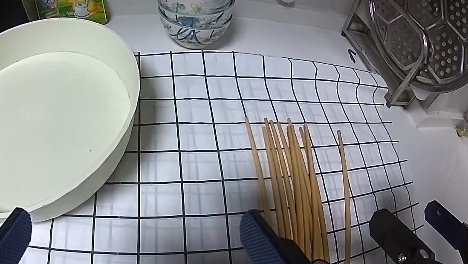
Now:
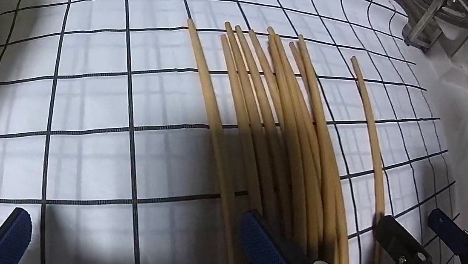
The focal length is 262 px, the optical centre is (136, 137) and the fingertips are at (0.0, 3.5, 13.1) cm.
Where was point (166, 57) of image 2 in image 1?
[235, 142]
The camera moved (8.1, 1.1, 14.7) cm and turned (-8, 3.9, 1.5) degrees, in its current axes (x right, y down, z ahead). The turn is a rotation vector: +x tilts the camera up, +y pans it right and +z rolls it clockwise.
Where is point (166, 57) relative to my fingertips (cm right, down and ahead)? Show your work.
Same point in image 1: (235, 142)
Lens distortion: too large to triangulate
Depth ~ 16.3 cm
Right of the camera ~ 2.0 cm
Down from the camera ~ -5.1 cm
Offset = (right, down, depth) - fingertips = (2.0, -5.1, 16.3) - (0.0, 3.5, 13.1) = (2.0, -8.6, 3.2) cm
Between the fingers? no
